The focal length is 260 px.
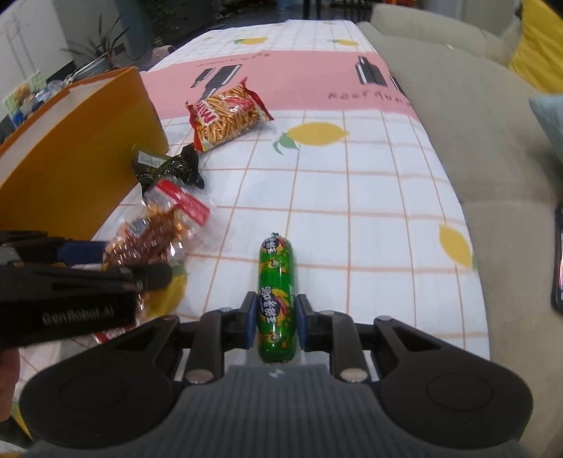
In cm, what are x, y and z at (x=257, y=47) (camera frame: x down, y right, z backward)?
(-37.2, -4.1, -41.0)

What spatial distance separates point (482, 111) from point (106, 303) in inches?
17.15

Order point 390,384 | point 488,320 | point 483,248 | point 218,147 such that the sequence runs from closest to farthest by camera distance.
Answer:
1. point 390,384
2. point 488,320
3. point 483,248
4. point 218,147

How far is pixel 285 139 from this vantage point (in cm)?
21.8

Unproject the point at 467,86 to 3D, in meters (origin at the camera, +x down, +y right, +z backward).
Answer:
(-0.247, 0.307, -0.286)

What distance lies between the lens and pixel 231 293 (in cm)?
14.4

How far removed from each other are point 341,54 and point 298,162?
0.30m

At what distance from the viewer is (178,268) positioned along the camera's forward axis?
0.518ft

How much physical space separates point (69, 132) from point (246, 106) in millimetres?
159

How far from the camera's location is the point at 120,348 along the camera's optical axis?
0.207 feet

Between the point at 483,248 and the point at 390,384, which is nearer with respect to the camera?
the point at 390,384

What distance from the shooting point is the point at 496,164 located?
187 mm

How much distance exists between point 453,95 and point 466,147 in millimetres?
139

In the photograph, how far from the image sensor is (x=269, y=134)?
22.6cm

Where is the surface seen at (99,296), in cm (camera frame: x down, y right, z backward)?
(2.5, -7.8, -9.2)

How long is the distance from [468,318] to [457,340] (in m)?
0.02

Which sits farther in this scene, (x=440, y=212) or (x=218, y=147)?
(x=218, y=147)

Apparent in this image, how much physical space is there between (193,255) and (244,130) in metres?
0.14

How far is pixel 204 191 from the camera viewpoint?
194mm

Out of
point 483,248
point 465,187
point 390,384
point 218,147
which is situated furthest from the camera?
point 218,147

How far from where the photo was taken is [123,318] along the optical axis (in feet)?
0.34

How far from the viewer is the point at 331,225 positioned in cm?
16.2

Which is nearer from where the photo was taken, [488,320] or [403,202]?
[488,320]
